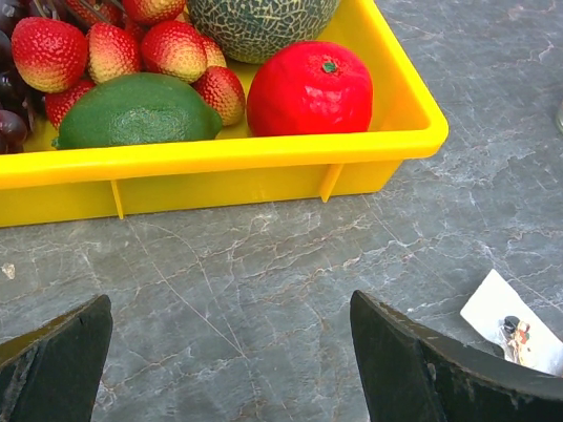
Pushing the box seen at <39, 186> leftward: does that bring it nearer the image centre?

No.

Which way should the gripper drift, right or left, to bump into the small white card seen at <495, 310>?

Right.

If only the left half of the picture were blacked out, would the small white card seen at <495, 310> be mostly blacked out too?

No.

